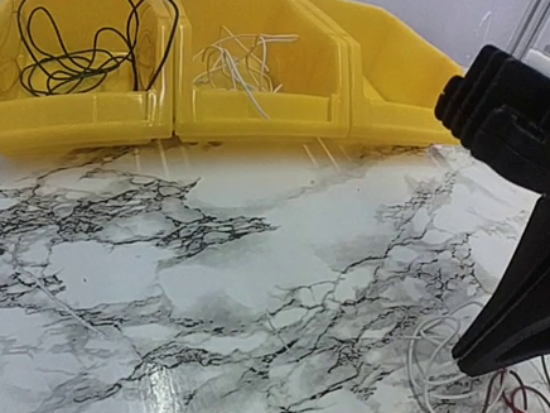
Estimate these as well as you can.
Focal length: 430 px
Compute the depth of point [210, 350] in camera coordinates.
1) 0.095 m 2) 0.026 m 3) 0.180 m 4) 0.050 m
3
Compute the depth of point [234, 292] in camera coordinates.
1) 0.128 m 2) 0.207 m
2
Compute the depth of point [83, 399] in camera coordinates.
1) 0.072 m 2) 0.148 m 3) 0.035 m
2
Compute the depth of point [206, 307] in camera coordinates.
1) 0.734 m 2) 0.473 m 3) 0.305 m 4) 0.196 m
4
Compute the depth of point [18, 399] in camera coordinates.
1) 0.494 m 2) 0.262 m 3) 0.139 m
3
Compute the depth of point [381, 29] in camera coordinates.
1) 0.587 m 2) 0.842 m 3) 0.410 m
3
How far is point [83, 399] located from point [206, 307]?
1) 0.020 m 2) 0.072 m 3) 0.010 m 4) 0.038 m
2
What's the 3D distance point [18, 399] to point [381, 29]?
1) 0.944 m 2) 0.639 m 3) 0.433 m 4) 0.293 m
3
